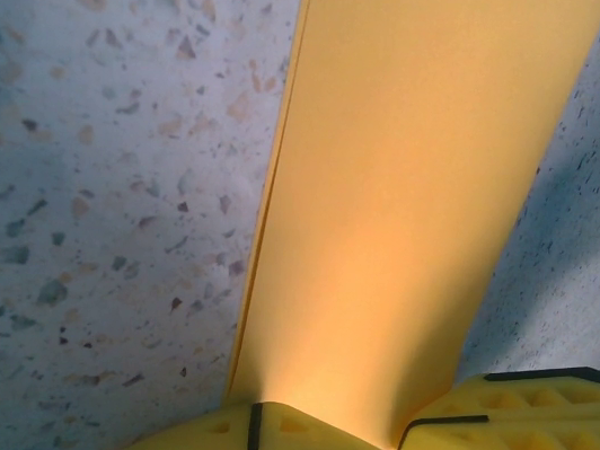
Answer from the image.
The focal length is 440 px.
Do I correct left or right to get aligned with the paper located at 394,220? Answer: Right
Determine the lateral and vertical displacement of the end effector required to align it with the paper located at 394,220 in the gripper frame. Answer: Right by 3.1 centimeters, then up by 3.8 centimeters
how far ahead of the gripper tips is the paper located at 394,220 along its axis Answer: About 2.3 centimeters
